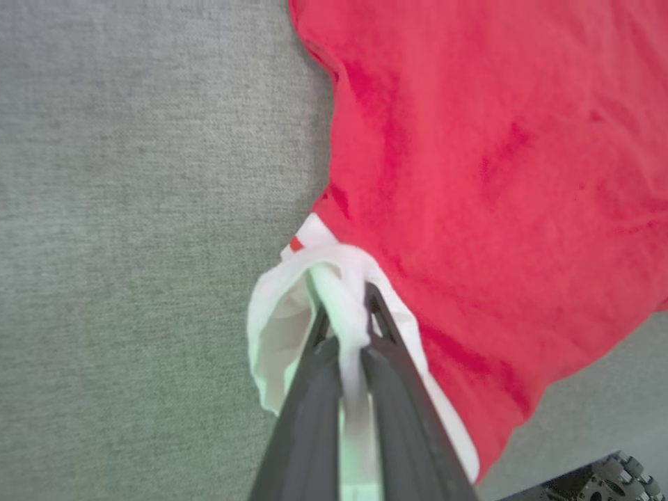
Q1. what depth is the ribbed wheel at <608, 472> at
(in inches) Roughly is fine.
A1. The depth is 17 inches.

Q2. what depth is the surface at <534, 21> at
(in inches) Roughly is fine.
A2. The depth is 6 inches.

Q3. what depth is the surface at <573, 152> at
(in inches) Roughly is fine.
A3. The depth is 6 inches.

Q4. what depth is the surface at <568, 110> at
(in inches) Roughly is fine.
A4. The depth is 6 inches.

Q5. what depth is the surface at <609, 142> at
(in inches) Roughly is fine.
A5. The depth is 6 inches.

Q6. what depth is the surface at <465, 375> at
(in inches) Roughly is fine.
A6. The depth is 5 inches.

